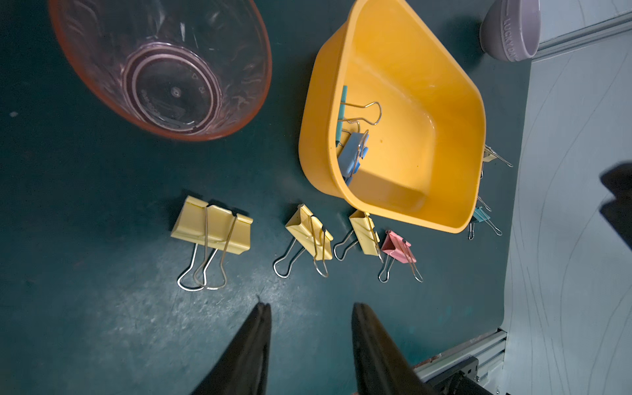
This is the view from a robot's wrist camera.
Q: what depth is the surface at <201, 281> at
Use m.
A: 0.168m
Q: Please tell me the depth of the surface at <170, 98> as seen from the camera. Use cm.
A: 14.7cm
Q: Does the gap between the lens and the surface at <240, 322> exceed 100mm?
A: yes
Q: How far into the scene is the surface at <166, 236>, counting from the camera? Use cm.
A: 15.4cm
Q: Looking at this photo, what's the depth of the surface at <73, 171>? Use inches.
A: 5.0in
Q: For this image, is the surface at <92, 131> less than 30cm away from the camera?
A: yes
